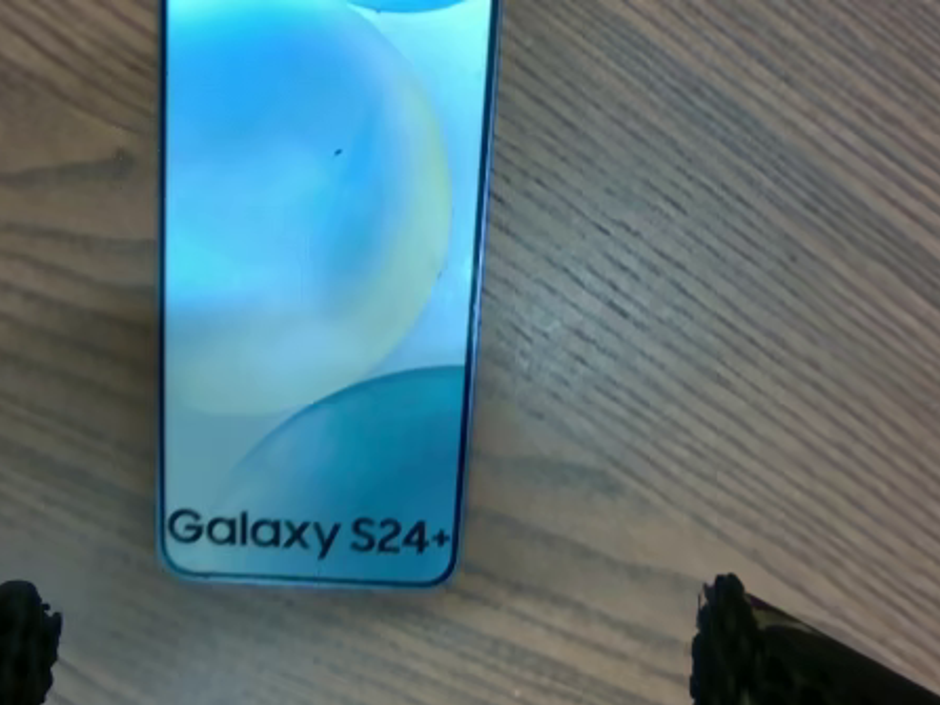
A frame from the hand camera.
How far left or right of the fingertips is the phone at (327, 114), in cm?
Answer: Left: 1.2 cm.
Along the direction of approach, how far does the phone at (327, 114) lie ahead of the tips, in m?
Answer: Around 0.097 m.
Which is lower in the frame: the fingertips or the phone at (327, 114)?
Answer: The fingertips.
